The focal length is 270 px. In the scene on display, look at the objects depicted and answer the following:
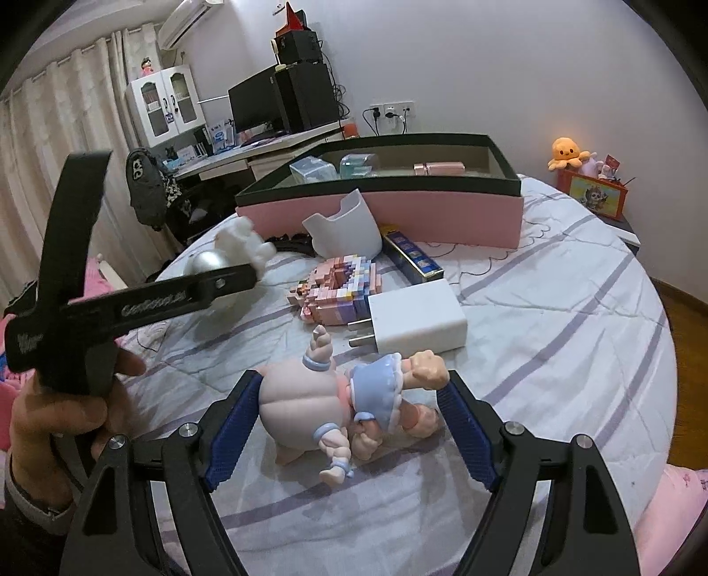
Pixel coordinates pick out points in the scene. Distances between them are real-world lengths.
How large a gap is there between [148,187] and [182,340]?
1.73 metres

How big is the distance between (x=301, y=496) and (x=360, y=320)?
0.11m

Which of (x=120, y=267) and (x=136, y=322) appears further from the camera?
(x=120, y=267)

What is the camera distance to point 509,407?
0.11 meters

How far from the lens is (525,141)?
90.8cm

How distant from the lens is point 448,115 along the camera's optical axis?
40.71 inches

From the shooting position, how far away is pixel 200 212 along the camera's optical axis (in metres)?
1.60

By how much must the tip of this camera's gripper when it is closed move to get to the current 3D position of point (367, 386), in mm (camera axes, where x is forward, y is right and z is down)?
(-27, 6, -5)

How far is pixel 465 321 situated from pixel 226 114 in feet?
8.01

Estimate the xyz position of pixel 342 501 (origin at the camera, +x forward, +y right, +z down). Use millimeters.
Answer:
(93, -3, 83)

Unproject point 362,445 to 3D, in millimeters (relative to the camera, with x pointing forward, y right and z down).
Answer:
(100, 6, 57)

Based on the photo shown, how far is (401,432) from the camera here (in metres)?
0.11

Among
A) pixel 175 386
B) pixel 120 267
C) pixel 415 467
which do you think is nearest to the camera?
pixel 415 467

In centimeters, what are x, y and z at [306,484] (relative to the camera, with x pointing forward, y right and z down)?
(10.1, -1.9, 8.0)

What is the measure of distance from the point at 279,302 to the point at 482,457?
17.3cm

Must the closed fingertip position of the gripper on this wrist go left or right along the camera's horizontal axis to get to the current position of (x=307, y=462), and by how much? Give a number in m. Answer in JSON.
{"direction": "left", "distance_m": 0.020}

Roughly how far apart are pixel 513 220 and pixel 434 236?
0.233 ft

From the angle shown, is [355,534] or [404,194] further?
[404,194]

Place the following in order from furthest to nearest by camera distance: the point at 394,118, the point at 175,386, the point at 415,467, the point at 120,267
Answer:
1. the point at 120,267
2. the point at 394,118
3. the point at 175,386
4. the point at 415,467

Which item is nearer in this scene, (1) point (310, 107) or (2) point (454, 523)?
(2) point (454, 523)

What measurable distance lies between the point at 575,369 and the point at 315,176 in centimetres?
26.8

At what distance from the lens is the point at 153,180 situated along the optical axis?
50.40 inches

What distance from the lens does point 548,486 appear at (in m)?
0.07

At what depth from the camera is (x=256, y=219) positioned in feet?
0.89

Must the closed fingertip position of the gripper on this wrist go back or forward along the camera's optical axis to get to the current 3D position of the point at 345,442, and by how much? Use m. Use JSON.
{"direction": "back", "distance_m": 0.041}

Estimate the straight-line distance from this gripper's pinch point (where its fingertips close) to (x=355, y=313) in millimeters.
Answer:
49

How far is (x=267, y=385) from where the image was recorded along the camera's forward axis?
0.10m
